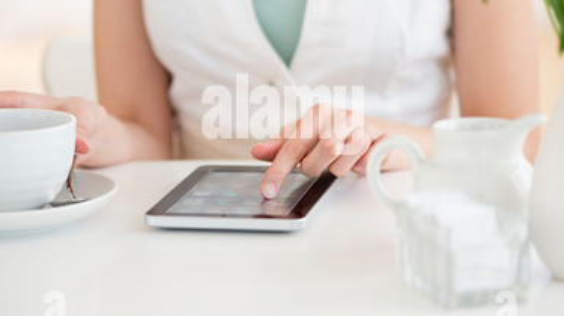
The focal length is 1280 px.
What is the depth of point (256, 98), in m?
1.408
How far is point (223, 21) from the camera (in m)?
1.382
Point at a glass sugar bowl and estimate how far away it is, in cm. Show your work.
Pixel: (462, 249)
Edge pixels: (397, 224), (528, 274)
Size in the image = sqrt((528 - 397)^2 + (274 - 224)^2) = 140 px
Actual size ≈ 9.1 cm
Distance = focal length * actual size / size in the image = 1280 * 9.1 / 140 = 83.2 cm
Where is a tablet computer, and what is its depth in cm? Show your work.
Pixel: (238, 200)
Edge pixels: (146, 214), (328, 188)
Size in the image = sqrt((328 - 146)^2 + (214 - 188)^2) = 184 px
Actual size ≈ 14.5 cm
Distance = focal length * actual size / size in the image = 1280 * 14.5 / 184 = 100.9 cm
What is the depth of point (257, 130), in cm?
141.6
